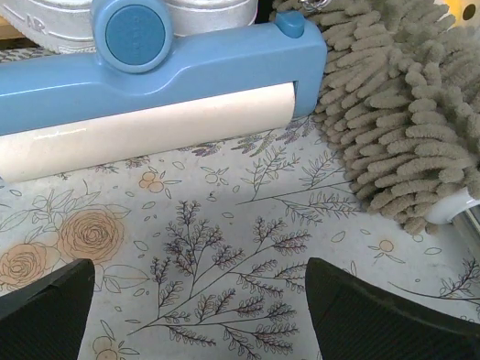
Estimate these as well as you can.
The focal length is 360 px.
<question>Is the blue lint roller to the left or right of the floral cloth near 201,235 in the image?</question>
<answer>Left.</answer>
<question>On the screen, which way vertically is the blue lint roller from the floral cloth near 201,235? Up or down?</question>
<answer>Up.</answer>
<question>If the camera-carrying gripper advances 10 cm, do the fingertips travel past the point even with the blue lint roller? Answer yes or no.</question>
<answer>Yes.</answer>
